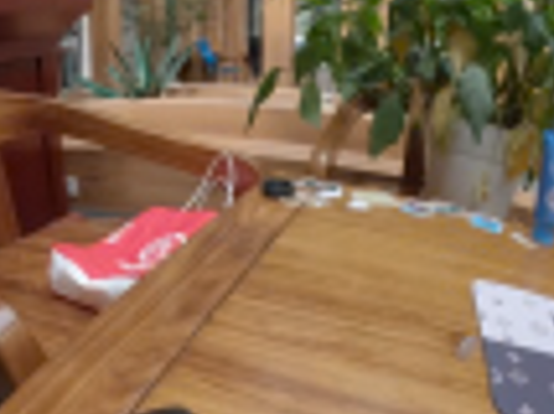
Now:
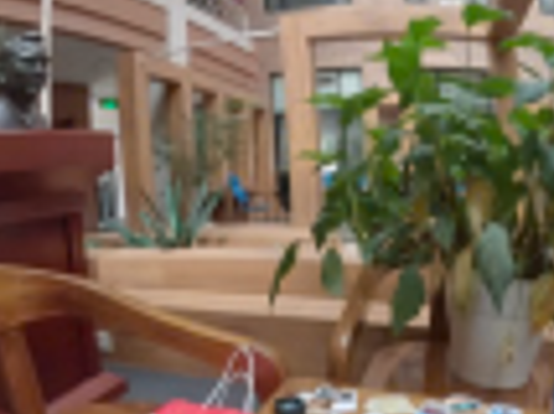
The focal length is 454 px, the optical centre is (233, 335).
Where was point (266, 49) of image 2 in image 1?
out of view
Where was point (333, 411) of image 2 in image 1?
[321, 196]
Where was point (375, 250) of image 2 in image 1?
[355, 82]
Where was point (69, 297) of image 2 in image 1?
[48, 117]
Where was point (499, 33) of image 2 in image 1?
out of view
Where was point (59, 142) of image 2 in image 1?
out of view
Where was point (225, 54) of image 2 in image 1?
out of view
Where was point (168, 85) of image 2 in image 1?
out of view
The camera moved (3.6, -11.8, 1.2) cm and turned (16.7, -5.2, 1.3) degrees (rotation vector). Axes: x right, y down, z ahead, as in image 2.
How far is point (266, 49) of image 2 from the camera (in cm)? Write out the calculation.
In image 1: out of view, so can't triangulate
Depth by eye: about 734.9 cm
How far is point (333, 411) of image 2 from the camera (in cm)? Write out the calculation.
In image 1: (321, 196)
Lens distortion: too large to triangulate
Depth by eye: about 59.5 cm
